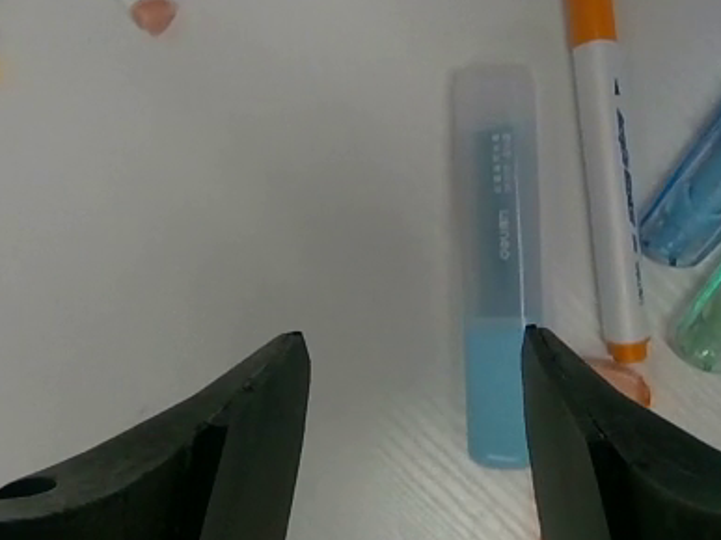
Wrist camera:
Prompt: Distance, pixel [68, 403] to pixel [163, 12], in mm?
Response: 144 millimetres

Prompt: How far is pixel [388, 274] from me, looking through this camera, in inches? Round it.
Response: 9 inches

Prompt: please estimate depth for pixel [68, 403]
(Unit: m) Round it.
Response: 0.28 metres

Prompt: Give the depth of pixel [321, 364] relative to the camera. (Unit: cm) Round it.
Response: 25 centimetres

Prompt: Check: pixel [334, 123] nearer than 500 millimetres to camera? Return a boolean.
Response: true

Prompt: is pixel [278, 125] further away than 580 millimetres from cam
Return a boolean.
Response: false

